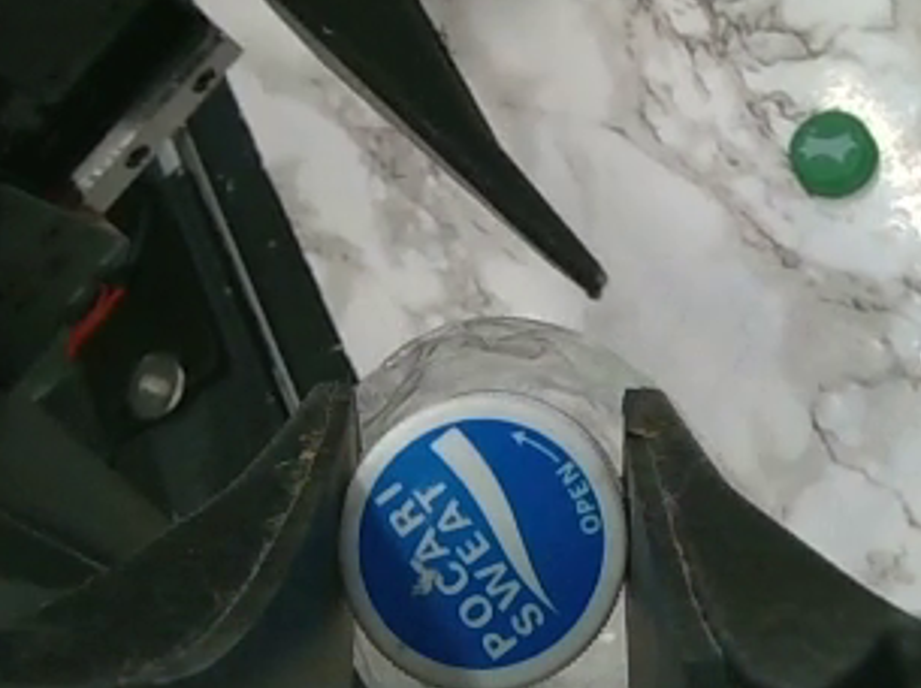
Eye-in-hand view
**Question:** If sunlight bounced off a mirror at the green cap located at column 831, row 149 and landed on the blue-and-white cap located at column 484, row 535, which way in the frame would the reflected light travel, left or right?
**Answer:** left

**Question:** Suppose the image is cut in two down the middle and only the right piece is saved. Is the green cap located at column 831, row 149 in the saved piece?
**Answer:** yes

